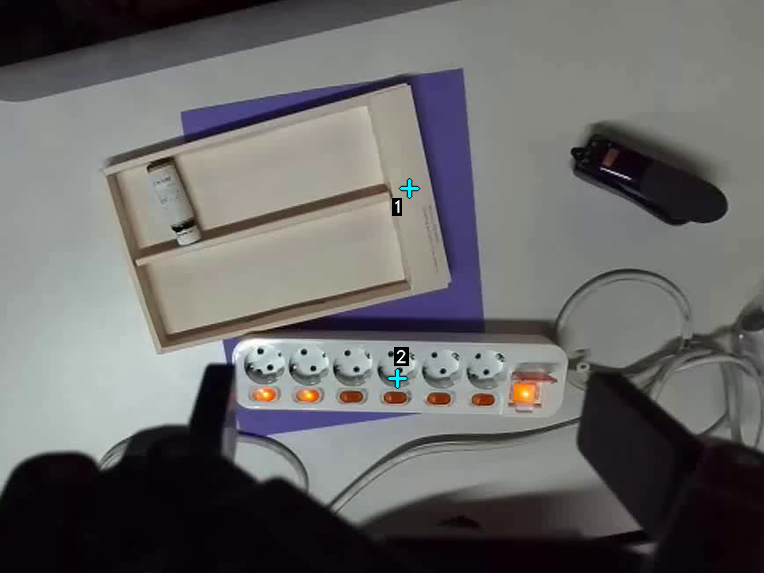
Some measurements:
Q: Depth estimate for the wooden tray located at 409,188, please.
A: 587 mm
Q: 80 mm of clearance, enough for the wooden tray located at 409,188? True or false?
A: false
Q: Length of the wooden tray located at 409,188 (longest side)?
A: 288 mm
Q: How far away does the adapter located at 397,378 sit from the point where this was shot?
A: 619 mm
